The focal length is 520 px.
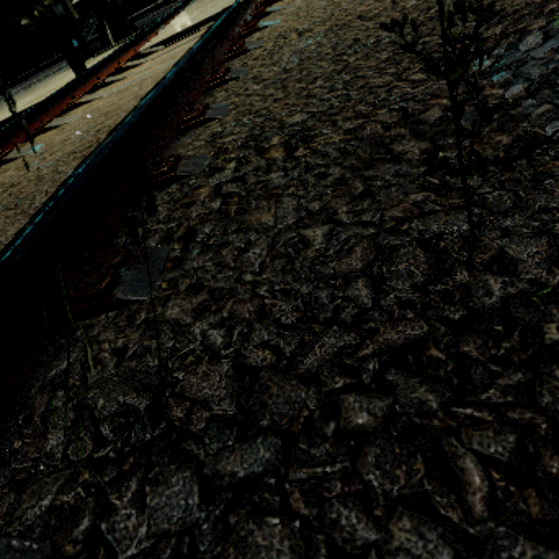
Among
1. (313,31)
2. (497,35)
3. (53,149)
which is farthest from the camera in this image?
(53,149)

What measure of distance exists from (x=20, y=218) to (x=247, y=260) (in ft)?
5.14

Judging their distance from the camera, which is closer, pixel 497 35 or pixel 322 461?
pixel 322 461

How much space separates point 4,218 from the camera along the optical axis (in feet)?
7.81

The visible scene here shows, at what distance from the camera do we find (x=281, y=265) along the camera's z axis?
1.13 metres

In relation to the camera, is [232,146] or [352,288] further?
[232,146]

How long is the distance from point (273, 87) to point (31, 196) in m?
1.34

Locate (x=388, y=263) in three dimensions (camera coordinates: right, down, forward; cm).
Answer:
(20, -4, 106)

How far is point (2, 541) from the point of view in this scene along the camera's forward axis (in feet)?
2.39

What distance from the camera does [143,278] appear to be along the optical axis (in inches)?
47.7

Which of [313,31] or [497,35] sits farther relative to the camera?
[313,31]

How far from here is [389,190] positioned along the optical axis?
1283 mm

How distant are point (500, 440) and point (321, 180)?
33.1 inches

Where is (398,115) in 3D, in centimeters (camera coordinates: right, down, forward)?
(36, -52, 165)

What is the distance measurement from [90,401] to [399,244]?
67 cm

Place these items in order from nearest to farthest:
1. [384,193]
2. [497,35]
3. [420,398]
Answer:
[420,398] < [384,193] < [497,35]

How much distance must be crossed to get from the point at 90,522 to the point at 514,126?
130cm

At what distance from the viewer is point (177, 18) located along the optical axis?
350 inches

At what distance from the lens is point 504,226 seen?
3.52 ft

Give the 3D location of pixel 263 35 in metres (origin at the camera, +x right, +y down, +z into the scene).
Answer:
(-0.11, -1.70, 3.48)

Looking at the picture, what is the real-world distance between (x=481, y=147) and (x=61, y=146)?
2.94 metres

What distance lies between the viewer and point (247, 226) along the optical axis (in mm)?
1302

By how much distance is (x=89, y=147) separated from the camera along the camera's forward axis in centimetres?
292
